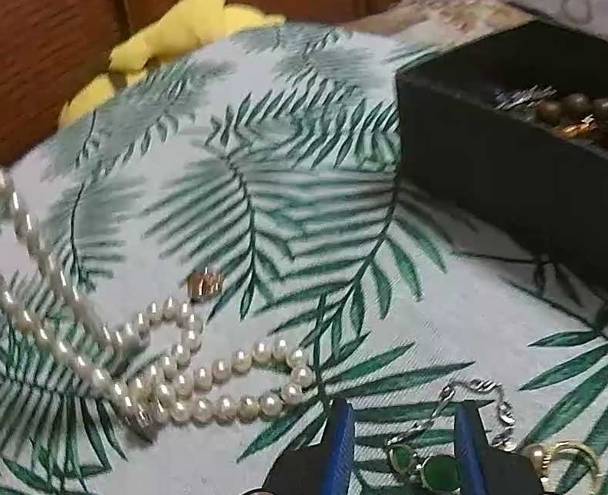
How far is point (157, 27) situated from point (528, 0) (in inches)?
70.17

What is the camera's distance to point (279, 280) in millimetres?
191

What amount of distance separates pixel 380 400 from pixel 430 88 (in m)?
0.118

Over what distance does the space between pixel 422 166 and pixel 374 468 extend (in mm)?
132

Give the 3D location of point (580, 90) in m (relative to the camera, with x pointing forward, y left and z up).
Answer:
(0.228, -0.152, 0.095)

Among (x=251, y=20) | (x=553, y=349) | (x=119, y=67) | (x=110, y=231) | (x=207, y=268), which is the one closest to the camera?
(x=553, y=349)

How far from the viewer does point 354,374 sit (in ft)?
0.503

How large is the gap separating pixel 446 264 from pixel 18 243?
0.821 feet

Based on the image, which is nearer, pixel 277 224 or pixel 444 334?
pixel 444 334

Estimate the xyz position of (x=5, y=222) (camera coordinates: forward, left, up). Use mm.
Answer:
(282, 210, 23)

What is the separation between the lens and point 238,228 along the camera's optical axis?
22.0 centimetres

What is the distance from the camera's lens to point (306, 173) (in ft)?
0.793

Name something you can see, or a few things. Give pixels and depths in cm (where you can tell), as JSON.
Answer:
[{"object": "gold ring", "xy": [568, 461]}, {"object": "pearl necklace", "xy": [162, 373]}, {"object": "black box", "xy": [530, 196], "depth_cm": 16.3}]

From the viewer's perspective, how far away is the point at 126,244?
0.756ft

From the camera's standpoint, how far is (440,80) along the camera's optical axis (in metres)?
0.202

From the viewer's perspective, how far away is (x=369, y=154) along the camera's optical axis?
0.245 m

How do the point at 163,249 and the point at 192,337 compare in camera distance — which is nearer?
the point at 192,337

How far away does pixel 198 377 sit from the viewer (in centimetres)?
16.5
